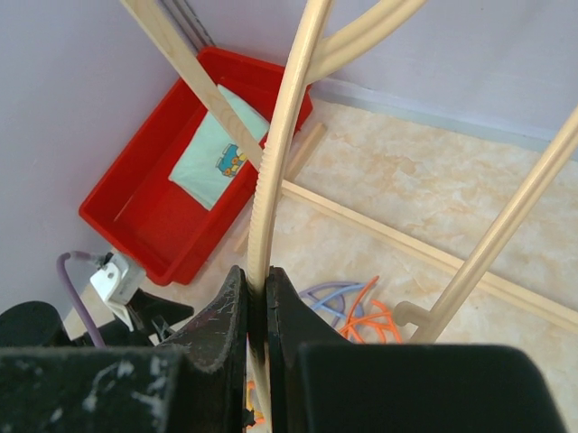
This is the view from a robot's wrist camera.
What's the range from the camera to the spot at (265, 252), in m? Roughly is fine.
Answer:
0.12 m
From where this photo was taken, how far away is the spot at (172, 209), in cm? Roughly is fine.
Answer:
76 cm
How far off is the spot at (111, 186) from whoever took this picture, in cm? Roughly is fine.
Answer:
77 cm
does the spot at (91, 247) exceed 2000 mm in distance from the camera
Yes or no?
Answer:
No
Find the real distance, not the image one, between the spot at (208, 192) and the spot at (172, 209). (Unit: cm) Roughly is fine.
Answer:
9 cm
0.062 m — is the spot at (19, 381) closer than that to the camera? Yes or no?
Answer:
Yes
